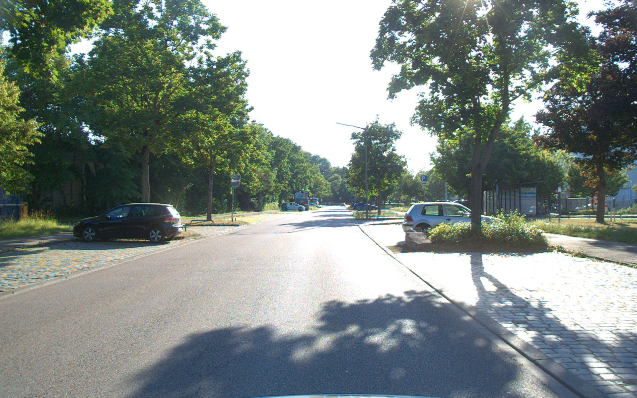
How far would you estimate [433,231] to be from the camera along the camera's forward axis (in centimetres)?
1819

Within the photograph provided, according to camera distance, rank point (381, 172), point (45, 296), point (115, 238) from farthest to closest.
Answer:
point (381, 172), point (115, 238), point (45, 296)

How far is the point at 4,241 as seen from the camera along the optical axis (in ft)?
68.8

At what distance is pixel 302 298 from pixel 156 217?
44.5 feet

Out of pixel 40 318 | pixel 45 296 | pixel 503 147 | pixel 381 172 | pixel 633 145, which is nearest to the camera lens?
pixel 40 318

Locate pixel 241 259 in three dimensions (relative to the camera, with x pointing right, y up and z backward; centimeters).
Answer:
(-229, -170, -1488)

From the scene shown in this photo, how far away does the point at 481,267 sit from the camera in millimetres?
12933

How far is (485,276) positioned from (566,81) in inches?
296

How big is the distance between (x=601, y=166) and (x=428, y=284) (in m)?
26.2

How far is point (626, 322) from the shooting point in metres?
6.85

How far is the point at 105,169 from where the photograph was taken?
38854 mm

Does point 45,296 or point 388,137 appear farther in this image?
point 388,137

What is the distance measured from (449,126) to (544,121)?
17356mm

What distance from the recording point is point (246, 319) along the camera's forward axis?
7.03 metres

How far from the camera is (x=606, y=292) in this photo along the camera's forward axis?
9.10 metres

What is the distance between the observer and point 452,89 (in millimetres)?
16433

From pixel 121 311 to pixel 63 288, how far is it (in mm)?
3366

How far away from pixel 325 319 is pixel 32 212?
3340cm

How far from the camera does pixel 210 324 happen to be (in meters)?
6.77

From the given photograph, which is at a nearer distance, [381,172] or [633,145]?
[633,145]

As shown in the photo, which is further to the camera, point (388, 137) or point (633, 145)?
point (388, 137)

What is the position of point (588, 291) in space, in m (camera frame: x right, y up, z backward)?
(4.53, -1.55, -9.17)

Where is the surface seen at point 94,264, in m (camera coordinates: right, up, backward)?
(-6.21, -1.77, -14.51)
